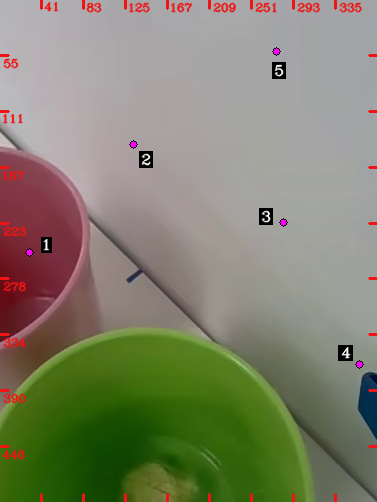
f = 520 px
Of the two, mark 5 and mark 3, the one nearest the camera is mark 5.
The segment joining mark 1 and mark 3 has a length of 9 in.
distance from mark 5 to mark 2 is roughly 8 in
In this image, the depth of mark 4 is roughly 15 in.
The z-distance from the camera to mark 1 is 18 in.
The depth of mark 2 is 17 in.
